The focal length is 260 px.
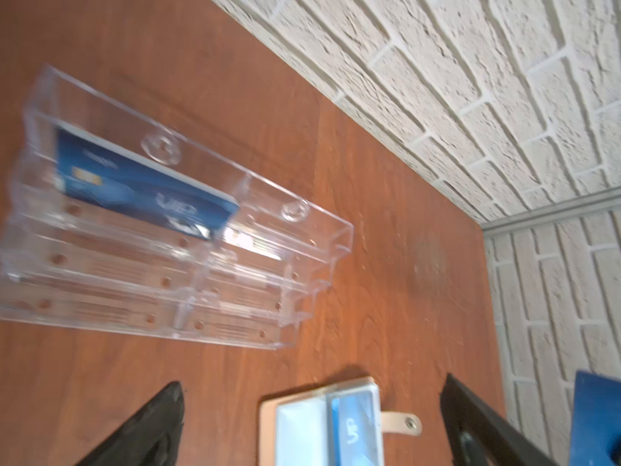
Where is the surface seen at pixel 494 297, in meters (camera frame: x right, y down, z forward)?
(0.501, 0.164, 0.698)

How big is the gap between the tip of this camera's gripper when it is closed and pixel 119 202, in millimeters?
149

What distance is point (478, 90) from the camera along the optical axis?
39.6 centimetres

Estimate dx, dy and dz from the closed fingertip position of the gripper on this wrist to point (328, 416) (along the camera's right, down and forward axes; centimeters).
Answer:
(1.7, 12.6, 17.3)

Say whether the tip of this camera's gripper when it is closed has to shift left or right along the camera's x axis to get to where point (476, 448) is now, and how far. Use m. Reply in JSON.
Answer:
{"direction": "right", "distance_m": 0.049}

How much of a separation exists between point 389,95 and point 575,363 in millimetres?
656

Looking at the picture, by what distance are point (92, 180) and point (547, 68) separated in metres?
0.52

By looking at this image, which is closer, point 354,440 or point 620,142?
point 354,440

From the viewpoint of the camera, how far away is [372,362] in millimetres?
344

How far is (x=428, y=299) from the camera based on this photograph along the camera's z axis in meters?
0.47

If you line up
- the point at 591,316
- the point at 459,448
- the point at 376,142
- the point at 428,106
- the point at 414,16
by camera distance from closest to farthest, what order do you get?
1. the point at 459,448
2. the point at 414,16
3. the point at 428,106
4. the point at 376,142
5. the point at 591,316

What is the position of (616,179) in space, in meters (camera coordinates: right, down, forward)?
(0.630, -0.104, 0.528)

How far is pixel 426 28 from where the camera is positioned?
0.33m

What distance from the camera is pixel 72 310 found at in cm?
18.2

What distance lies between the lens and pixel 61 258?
186 mm

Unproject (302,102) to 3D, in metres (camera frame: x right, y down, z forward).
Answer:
(-0.011, -0.175, 0.379)

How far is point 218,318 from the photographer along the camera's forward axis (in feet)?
0.78

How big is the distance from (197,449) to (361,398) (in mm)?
168

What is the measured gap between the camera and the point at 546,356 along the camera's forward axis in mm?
581

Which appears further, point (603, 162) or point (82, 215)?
point (603, 162)

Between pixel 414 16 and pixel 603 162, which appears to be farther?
pixel 603 162

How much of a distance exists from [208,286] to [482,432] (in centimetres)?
22.1

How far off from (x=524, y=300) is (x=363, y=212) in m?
0.55

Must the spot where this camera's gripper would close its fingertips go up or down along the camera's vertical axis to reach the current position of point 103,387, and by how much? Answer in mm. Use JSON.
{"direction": "down", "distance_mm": 48}

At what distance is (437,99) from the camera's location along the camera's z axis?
1.366 ft

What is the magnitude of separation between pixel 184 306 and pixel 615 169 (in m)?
0.78

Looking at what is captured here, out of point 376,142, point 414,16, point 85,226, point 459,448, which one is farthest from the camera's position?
point 376,142
